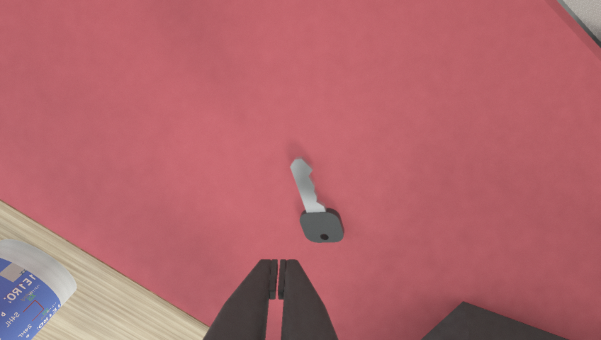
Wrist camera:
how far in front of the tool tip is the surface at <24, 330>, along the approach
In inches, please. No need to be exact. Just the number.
1
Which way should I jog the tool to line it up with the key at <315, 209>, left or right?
right
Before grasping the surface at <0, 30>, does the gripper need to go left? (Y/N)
Y.
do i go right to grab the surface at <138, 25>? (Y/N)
N.
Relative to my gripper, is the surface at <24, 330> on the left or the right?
left
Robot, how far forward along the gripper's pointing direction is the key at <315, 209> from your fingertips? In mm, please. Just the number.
20
